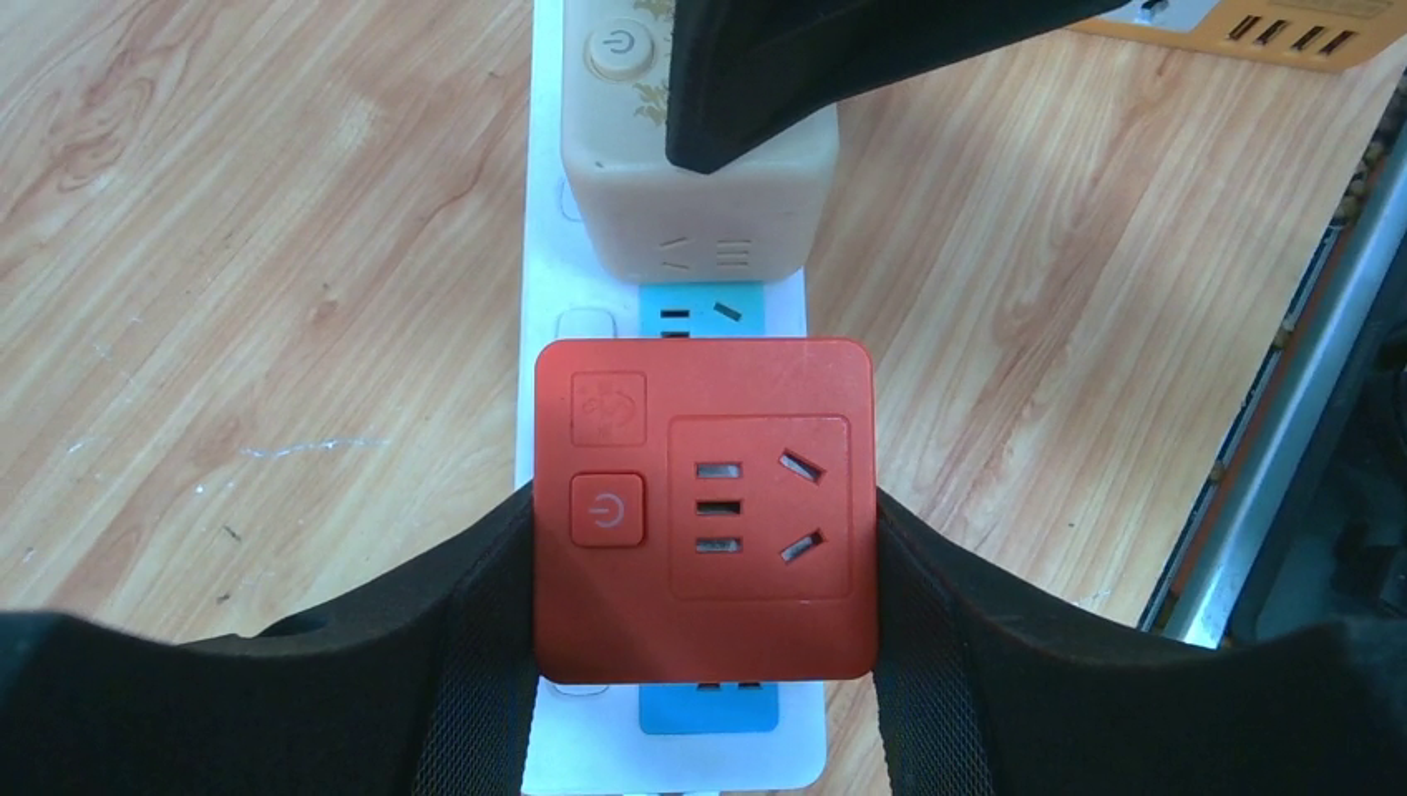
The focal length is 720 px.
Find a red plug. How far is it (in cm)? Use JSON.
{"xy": [705, 460], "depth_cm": 12.2}
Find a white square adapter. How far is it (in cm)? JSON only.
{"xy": [681, 224], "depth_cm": 15.5}
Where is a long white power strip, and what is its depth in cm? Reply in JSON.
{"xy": [593, 755], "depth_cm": 17.0}
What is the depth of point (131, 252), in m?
0.227
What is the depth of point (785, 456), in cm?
12.4
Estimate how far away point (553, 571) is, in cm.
12.0
